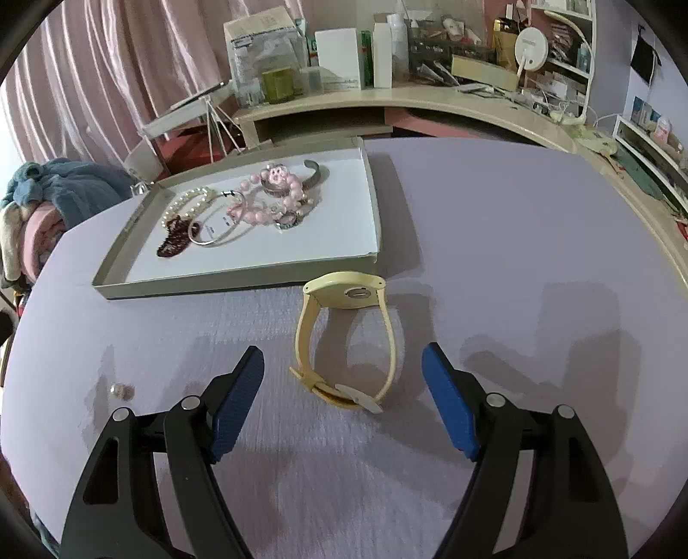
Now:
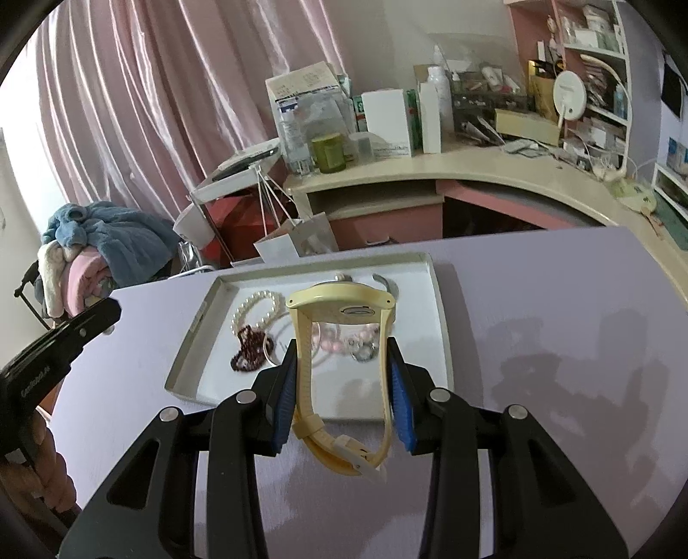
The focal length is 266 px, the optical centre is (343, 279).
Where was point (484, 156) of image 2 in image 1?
[436, 92]
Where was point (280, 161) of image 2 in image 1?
[231, 98]
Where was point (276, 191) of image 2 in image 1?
[225, 123]
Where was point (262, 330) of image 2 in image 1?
[191, 218]
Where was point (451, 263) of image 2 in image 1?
[389, 155]
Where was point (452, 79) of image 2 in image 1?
[410, 26]
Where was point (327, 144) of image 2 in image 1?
[276, 75]
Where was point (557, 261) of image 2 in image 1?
[503, 161]
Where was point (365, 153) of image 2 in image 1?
[315, 87]
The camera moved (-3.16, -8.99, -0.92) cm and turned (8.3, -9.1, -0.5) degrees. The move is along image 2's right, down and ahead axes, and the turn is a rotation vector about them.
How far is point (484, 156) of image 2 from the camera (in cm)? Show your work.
Match in image 1: (436, 92)
Lens distortion: too large to triangulate
Estimated depth: about 57.7 cm
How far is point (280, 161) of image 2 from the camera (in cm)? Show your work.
Match in image 1: (231, 98)
Lens distortion: too large to triangulate
Estimated depth: about 66.3 cm
